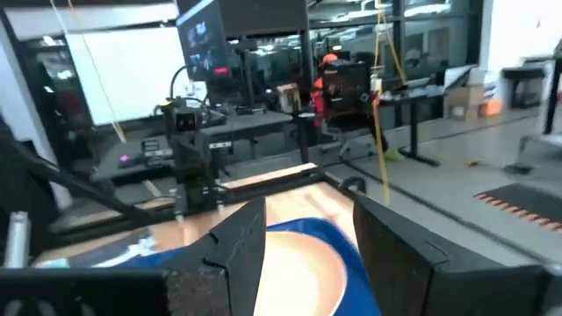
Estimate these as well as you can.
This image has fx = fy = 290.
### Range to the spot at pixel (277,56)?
About 3.58 metres

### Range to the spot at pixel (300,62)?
About 3.68 metres

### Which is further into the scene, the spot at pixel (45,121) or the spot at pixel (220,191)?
The spot at pixel (45,121)

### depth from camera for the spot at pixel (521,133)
About 3.60 metres

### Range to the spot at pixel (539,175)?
About 2.49 metres

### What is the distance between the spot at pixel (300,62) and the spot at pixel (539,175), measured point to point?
About 2.74 metres

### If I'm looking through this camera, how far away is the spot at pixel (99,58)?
About 2.79 metres

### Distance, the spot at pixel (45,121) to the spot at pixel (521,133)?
About 5.63 metres

